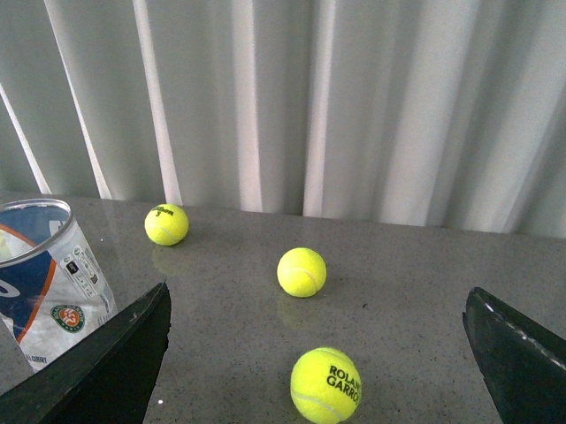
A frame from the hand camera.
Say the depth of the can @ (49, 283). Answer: 261 millimetres.
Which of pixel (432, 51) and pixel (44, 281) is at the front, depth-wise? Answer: Pixel (44, 281).
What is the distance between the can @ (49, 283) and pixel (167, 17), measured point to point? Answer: 439 millimetres.
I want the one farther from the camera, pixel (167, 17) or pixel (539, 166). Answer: Pixel (539, 166).
